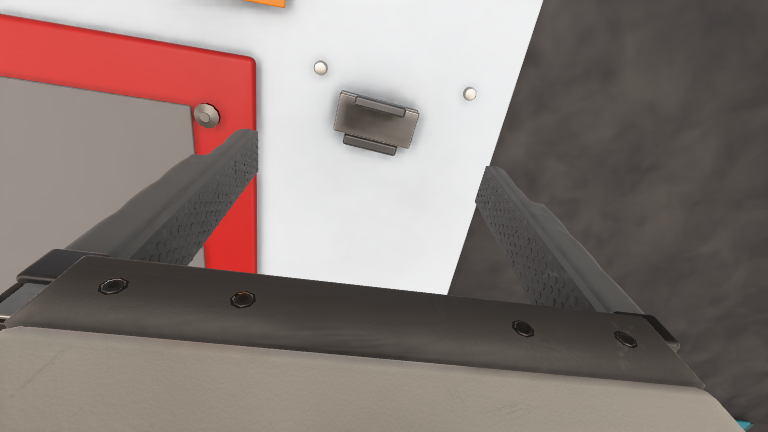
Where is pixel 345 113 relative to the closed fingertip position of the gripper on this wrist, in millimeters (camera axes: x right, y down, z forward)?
(-19, -40, 29)

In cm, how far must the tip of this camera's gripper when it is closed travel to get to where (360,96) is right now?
5.3

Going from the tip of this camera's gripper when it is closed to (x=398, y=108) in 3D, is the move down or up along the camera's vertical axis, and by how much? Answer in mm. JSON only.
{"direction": "up", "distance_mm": 42}

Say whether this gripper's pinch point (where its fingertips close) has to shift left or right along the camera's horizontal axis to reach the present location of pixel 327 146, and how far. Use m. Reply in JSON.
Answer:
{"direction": "left", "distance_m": 0.034}

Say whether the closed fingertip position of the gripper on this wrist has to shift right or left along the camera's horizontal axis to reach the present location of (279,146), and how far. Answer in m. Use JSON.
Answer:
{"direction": "left", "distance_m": 0.068}

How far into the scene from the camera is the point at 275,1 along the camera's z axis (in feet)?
0.670

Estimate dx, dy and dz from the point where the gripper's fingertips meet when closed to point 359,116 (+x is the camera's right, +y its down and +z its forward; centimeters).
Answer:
(-1.0, -3.8, 3.0)

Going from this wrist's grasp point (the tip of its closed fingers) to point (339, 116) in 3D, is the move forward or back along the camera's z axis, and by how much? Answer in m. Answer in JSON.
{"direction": "forward", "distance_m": 0.029}

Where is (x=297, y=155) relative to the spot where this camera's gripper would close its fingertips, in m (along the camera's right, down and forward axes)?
(-0.056, -0.016, 0.053)

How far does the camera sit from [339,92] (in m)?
0.239

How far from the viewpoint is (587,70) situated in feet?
0.798

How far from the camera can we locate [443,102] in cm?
24.4

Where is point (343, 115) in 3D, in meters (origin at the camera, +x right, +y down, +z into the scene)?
(-0.027, -0.066, 0.236)

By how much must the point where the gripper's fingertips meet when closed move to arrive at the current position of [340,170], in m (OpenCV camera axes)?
(-0.026, -0.006, 0.060)

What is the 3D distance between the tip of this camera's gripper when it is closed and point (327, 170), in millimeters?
69

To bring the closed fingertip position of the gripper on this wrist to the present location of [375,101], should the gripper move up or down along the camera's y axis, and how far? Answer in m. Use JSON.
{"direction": "up", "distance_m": 0.045}

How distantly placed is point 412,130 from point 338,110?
0.167 feet

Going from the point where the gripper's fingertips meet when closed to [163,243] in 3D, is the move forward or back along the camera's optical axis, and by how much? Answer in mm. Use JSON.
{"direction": "back", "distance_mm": 99}

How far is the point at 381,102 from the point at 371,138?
0.085 ft
